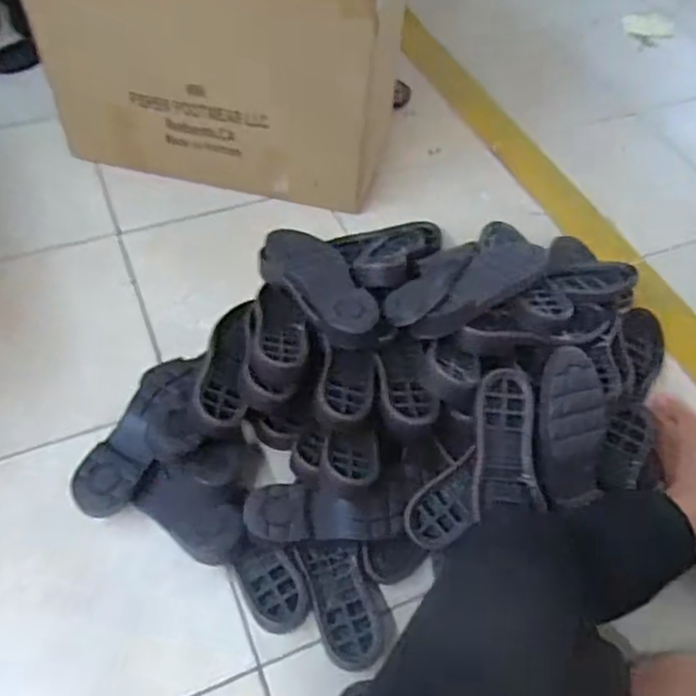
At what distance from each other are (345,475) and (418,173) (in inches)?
30.56

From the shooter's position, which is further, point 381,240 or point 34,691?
point 381,240

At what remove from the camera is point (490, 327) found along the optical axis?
93.5 centimetres

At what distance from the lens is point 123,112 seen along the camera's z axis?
3.844 ft

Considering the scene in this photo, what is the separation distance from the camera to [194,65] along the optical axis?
3.689ft

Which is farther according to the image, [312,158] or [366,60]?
[312,158]

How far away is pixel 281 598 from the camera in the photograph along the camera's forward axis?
83.2 cm

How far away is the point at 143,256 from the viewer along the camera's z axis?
1.182 metres

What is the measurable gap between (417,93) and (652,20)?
846 millimetres

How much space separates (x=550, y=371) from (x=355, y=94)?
561 millimetres

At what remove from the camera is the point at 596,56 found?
5.768ft

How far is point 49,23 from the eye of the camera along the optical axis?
3.544 feet

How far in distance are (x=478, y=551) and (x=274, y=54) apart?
2.717 feet

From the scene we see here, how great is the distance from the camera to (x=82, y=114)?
3.860ft

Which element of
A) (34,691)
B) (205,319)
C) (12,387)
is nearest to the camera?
(34,691)

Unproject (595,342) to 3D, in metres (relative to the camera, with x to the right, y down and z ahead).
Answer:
(0.370, -0.008, 0.989)

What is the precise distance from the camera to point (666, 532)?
2.655ft

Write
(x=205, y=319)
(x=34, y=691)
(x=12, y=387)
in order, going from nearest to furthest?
1. (x=34, y=691)
2. (x=12, y=387)
3. (x=205, y=319)

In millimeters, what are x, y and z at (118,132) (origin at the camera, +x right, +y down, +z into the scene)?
(-413, -388, 1194)

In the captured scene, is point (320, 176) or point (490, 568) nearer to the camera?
point (490, 568)

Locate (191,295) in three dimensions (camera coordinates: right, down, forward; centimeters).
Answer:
(-26.8, -9.0, 113.3)

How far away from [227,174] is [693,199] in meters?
1.055

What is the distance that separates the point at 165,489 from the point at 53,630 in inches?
8.19
